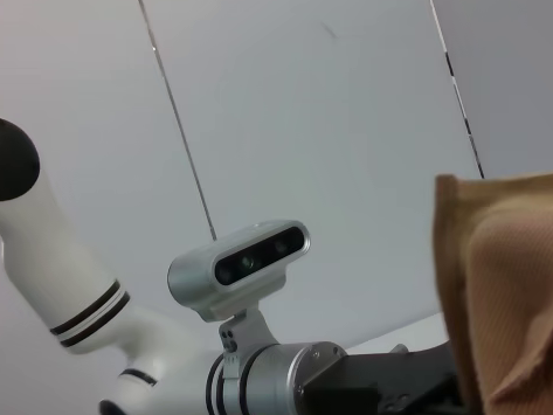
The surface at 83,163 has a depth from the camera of 37.1 in.
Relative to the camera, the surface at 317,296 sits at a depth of 39.7 in.
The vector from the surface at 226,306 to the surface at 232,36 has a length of 21.9 in.
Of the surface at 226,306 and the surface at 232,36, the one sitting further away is the surface at 232,36.
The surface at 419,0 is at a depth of 40.9 in.
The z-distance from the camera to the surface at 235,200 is 38.7 in.
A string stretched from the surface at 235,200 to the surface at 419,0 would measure 15.9 in.
